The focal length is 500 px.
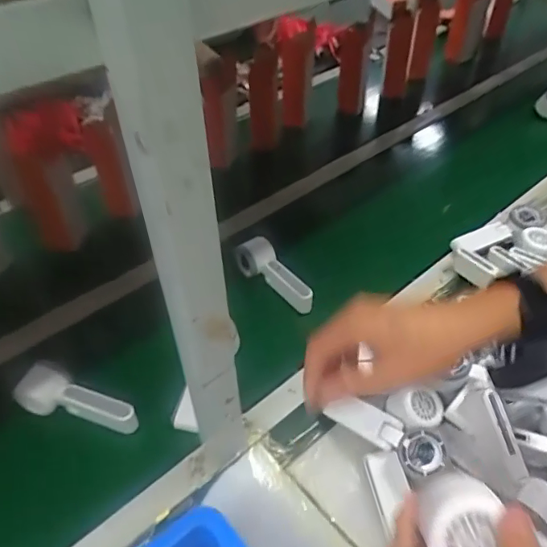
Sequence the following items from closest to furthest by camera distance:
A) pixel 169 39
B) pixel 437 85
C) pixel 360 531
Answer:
1. pixel 169 39
2. pixel 360 531
3. pixel 437 85

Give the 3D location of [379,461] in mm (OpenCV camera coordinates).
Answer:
(126, 223, 599)

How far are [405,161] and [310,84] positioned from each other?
0.377m

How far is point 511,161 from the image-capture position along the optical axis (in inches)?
48.36

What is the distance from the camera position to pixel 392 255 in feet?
3.827

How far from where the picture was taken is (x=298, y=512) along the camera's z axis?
0.577 m

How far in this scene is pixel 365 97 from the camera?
132.7 cm

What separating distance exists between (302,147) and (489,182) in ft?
1.511

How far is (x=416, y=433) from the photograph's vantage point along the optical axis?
57.3 centimetres

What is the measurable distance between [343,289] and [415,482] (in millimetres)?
629

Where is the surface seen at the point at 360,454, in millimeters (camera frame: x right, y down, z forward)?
(108, 223, 623)

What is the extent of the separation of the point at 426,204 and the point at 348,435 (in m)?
0.680

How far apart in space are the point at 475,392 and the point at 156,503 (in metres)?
0.391

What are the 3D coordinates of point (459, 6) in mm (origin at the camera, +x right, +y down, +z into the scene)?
(548, -787, 1482)

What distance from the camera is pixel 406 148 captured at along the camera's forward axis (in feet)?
4.001

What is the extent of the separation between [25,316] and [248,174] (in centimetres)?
54.4

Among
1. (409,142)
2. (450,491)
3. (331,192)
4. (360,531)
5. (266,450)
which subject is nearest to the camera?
(450,491)

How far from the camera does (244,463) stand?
614 millimetres

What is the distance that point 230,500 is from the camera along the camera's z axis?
581mm

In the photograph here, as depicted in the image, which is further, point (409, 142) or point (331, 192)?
point (409, 142)

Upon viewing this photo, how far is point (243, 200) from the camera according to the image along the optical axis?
1.203 meters
